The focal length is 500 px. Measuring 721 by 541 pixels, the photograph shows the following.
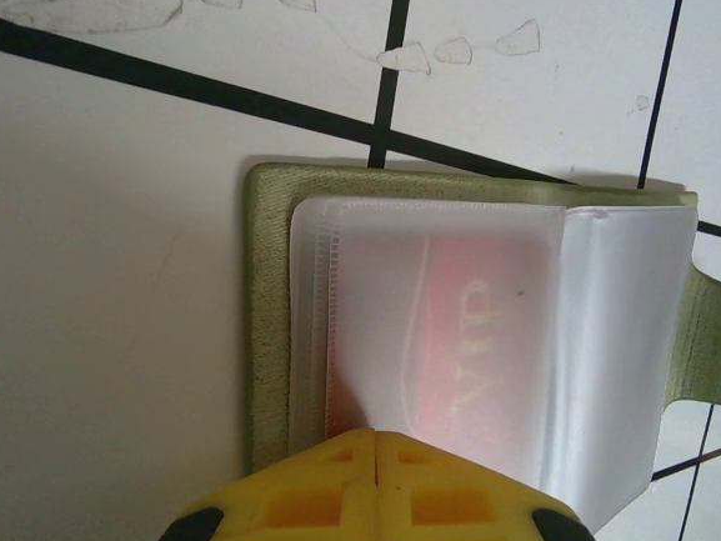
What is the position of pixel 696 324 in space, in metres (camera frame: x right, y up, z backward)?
(0.120, -0.019, -0.173)

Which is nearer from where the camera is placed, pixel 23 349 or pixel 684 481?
pixel 23 349

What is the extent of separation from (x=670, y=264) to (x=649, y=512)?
0.379 feet

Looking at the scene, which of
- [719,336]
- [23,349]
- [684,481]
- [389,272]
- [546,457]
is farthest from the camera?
[684,481]

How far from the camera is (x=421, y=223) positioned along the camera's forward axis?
3.69 inches

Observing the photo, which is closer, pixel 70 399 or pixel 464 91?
pixel 70 399

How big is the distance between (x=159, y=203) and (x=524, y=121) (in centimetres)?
8.5

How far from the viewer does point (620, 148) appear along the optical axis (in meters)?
0.142

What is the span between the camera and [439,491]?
0.071 m

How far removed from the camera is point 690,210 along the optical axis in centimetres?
14.6

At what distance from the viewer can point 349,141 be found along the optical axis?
0.301 ft

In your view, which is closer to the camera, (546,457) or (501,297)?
(501,297)

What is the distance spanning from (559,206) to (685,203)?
72 mm

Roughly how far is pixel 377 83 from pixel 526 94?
43 mm

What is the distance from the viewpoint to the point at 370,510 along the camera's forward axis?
0.209ft

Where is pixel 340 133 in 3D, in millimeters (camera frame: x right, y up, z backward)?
(-4, 25, -91)

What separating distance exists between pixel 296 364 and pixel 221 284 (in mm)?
19

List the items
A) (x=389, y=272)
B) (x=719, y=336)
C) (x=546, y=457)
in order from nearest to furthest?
(x=389, y=272) < (x=546, y=457) < (x=719, y=336)

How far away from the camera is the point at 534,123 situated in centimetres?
11.9

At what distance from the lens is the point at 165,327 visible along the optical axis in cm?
7.9

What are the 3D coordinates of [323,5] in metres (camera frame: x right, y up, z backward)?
(-0.006, 0.045, -0.085)

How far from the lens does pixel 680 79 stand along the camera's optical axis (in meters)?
0.154
